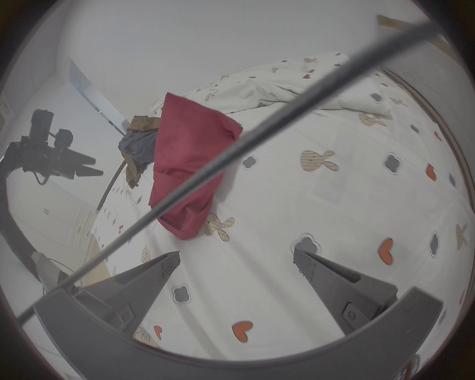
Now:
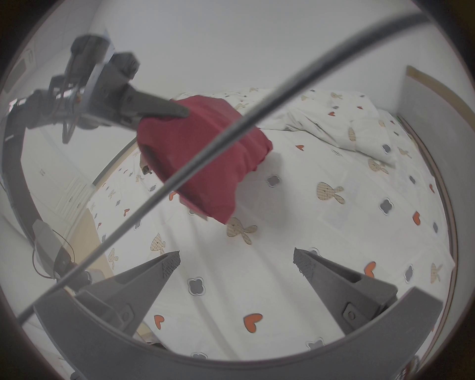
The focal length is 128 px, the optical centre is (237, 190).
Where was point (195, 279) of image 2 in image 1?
[180, 287]
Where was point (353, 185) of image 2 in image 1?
[347, 146]
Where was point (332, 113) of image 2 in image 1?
[307, 76]
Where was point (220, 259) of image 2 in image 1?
[199, 261]
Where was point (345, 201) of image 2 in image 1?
[339, 167]
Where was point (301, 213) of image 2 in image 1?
[285, 192]
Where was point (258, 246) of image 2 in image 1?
[237, 241]
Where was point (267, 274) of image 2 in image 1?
[251, 274]
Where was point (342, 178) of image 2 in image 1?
[331, 141]
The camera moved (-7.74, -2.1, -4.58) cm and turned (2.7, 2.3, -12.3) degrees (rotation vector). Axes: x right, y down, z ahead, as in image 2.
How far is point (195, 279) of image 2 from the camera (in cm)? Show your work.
Match in image 1: (180, 287)
Lens distortion: too large to triangulate
Depth by eye ≈ 25.4 cm
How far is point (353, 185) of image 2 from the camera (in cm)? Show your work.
Match in image 1: (347, 146)
Lens distortion: too large to triangulate
Depth by eye ≈ 29.2 cm
